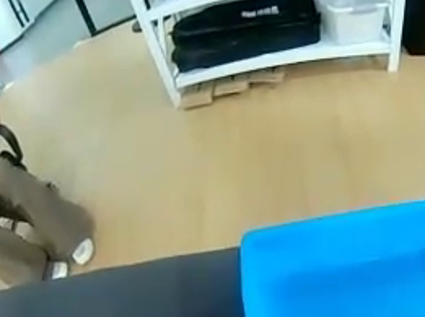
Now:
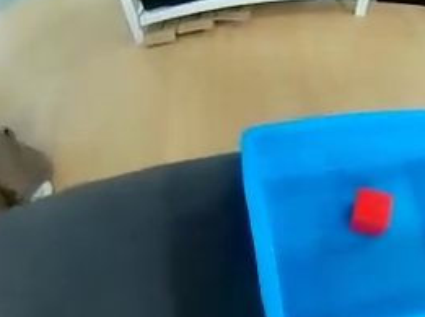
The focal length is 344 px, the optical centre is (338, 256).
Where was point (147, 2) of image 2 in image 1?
[181, 64]
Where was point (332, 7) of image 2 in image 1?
[365, 64]
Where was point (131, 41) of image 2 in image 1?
[168, 103]
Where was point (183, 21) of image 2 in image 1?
[218, 84]
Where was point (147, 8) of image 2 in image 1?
[182, 71]
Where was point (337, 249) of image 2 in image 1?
out of view
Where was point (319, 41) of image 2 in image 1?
[354, 100]
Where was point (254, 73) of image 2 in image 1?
[291, 137]
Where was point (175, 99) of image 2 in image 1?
[213, 163]
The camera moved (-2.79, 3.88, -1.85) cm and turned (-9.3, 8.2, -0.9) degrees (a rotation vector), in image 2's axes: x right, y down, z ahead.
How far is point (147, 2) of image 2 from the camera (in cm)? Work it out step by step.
Match in image 1: (181, 64)
Lens distortion: too large to triangulate
Depth: about 102.9 cm
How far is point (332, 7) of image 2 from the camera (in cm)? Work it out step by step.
Match in image 1: (365, 64)
Lens distortion: too large to triangulate
Depth: about 140.4 cm
